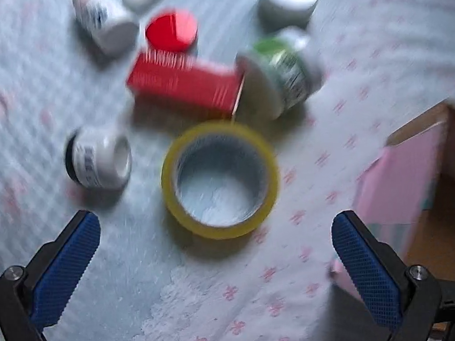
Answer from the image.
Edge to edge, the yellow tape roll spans 9.5cm.
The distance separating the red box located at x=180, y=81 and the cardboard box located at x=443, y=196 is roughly 31.3cm.
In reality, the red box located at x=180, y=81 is 4.8cm wide.
